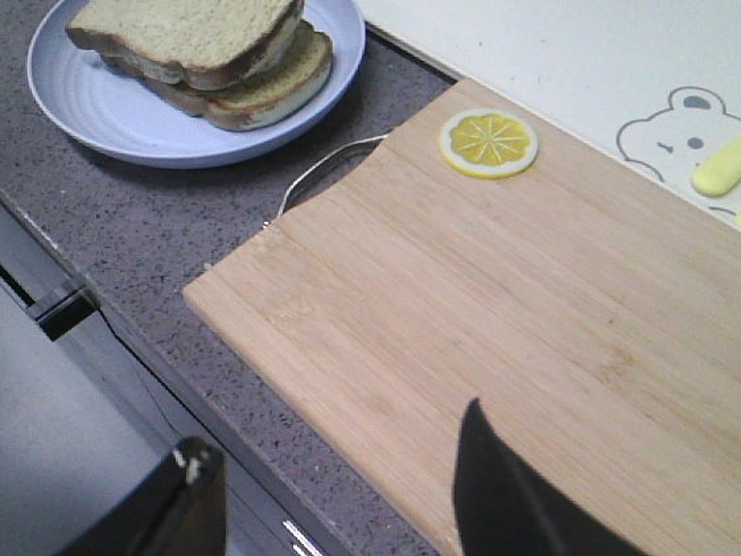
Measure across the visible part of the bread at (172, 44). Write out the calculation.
Real size ≈ 14.8 cm
Endpoints: (77, 44), (288, 44)
Apparent size = 288 − 77 = 211 px
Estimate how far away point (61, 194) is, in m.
0.409
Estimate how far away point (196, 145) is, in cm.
42.4
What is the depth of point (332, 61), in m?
0.447
